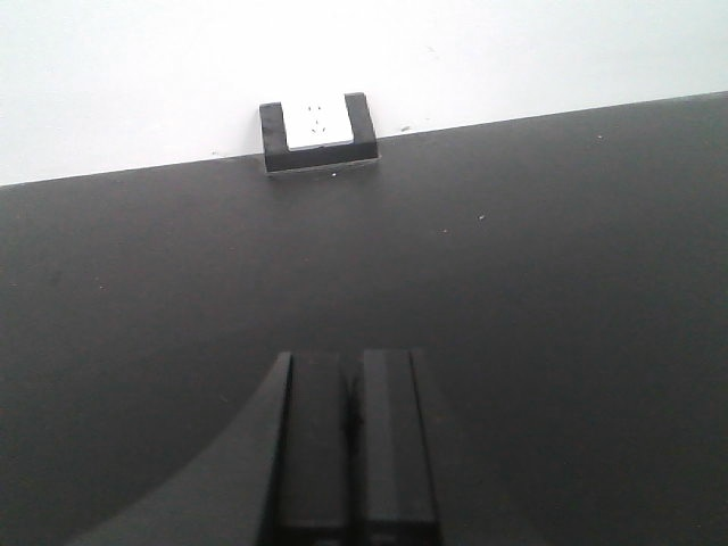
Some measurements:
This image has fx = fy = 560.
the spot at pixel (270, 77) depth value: 76.8 centimeters
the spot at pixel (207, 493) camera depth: 7.2 centimeters
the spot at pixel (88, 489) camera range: 30.7 centimeters
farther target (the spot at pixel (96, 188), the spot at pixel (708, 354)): The spot at pixel (96, 188)
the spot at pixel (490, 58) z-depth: 79.7 centimeters
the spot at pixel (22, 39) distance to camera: 70.2 centimeters
